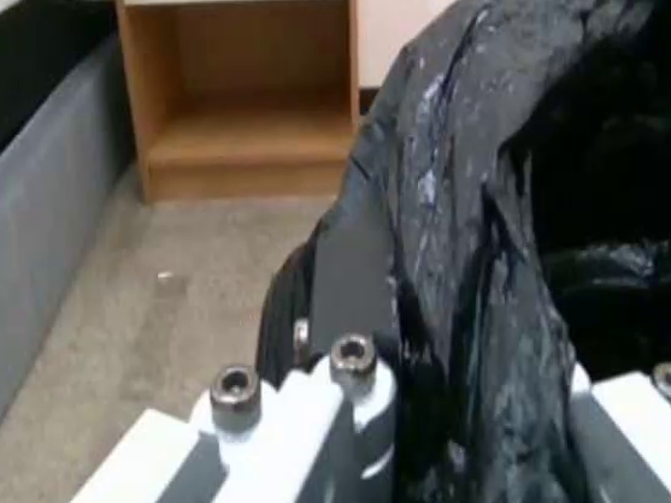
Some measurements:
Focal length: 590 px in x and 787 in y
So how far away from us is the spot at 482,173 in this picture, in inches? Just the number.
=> 4.3
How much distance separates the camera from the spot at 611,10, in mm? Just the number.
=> 140
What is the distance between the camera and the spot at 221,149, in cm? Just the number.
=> 109.3
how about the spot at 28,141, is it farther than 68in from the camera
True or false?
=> false
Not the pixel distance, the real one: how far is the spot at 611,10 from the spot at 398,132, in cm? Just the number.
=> 6.3
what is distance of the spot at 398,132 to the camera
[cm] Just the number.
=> 12.2
